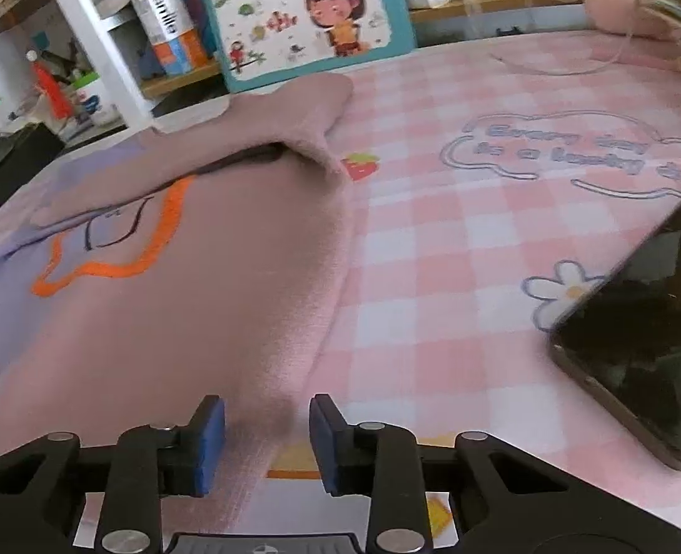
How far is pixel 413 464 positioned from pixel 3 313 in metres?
0.34

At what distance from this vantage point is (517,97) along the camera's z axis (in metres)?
0.33

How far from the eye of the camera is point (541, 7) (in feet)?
1.47

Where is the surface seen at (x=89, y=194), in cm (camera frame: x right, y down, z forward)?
(-22.6, -7.8, 37.9)

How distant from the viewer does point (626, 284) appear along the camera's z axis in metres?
0.16

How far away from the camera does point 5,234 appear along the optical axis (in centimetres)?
46.9

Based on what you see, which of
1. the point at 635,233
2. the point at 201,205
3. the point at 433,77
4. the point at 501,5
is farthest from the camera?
the point at 501,5

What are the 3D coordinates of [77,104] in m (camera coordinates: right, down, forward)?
(-0.444, -0.308, 0.681)

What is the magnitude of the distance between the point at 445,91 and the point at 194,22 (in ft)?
1.40

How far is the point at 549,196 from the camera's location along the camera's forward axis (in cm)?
23.0

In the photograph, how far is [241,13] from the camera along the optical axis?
0.51m

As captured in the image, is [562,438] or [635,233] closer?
[562,438]

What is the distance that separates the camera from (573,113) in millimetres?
290

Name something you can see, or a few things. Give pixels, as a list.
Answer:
- glossy phone [666,328]

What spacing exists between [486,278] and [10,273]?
381mm

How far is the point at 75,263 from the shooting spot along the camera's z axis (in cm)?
30.8

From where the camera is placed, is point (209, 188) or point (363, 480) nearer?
point (363, 480)

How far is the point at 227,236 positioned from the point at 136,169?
0.18 meters
